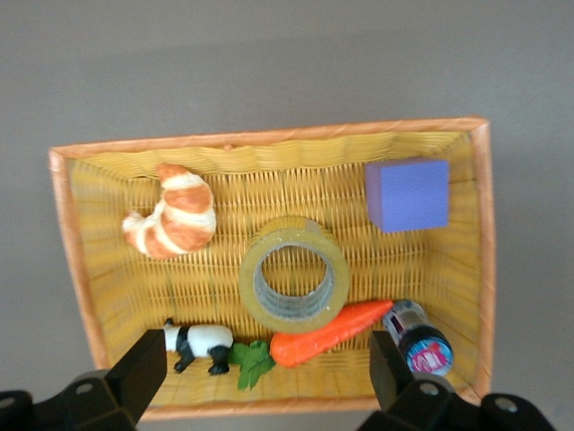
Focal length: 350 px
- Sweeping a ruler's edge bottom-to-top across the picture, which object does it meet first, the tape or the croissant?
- The tape.
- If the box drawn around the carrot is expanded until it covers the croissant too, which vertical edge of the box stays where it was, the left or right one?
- Right.
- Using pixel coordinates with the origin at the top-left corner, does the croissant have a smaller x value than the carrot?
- Yes.
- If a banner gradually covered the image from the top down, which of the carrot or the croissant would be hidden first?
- The croissant.
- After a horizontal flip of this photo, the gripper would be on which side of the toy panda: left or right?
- Left.
